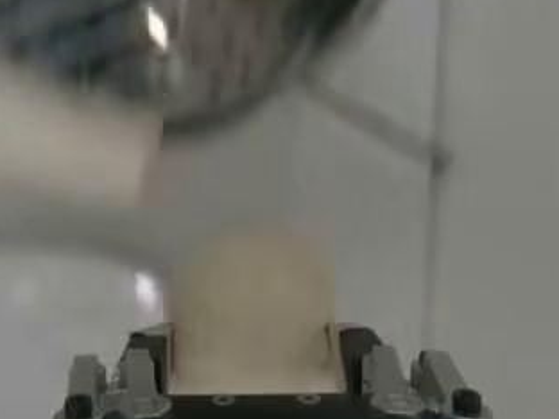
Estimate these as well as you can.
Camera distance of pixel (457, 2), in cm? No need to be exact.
60cm.

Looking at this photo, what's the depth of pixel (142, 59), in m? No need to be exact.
0.33m.

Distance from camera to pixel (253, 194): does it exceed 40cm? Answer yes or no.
Yes.

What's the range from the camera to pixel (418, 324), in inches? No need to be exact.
22in.

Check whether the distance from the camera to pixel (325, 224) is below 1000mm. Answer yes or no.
Yes.

